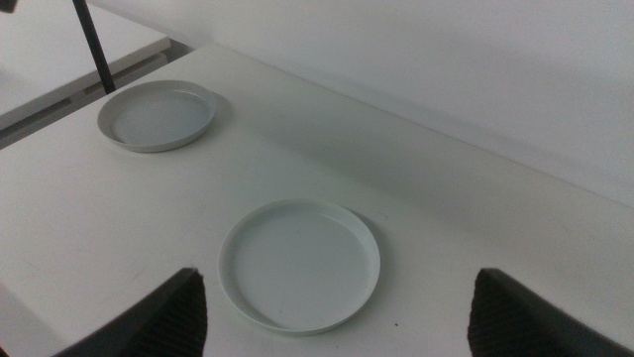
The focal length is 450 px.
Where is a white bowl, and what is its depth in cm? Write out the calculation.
Pixel: (300, 263)
Endpoints: (219, 267), (380, 267)
Apparent size = 380 − 219 = 161 px
Physical size ≈ 18.4 cm
Depth = focal length × physical size / apparent size = 450 × 18.4 / 161 = 51.4 cm
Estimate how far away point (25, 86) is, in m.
0.815
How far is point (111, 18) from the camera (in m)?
1.039
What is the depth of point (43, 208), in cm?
59.4
